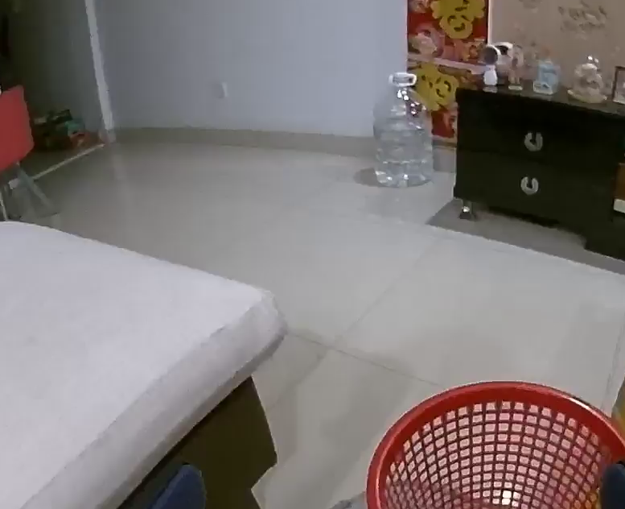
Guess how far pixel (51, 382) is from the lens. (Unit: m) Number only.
0.441
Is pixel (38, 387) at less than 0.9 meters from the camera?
yes
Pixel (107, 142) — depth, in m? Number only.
3.477
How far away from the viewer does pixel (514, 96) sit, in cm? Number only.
129.7
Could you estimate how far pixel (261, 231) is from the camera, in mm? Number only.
1705
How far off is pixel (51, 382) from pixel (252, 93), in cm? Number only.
231.4
